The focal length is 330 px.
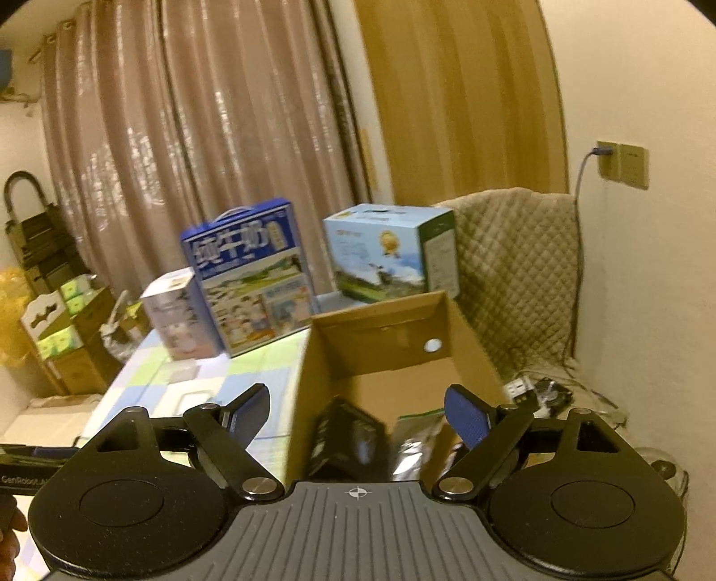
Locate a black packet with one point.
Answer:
(345, 443)

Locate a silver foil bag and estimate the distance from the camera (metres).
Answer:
[416, 440], 0.346 metres

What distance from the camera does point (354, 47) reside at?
1.001 metres

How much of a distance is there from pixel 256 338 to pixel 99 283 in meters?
1.235

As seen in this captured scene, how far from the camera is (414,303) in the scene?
19.39 inches

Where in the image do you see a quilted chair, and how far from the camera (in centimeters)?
(519,277), 78.5 centimeters

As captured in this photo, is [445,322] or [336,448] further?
[445,322]

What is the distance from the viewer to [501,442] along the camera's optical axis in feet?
0.236

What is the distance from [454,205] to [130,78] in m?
1.727

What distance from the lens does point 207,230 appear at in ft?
1.850

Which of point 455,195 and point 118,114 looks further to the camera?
point 118,114

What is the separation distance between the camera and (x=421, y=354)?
53.9 centimetres

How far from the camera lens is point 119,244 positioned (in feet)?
5.055

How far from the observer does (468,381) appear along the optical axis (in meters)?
0.440

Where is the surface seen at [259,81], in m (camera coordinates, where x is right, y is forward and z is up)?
(-0.451, 1.251, 1.058)

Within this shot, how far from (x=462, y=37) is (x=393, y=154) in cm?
35.7

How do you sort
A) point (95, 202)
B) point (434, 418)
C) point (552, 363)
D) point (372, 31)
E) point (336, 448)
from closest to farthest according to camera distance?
point (336, 448) < point (434, 418) < point (372, 31) < point (552, 363) < point (95, 202)

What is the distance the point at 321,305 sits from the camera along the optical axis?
804mm

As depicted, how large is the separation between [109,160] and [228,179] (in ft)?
2.427

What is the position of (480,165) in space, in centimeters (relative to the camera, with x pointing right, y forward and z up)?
(29.7, 71.9, 34.5)
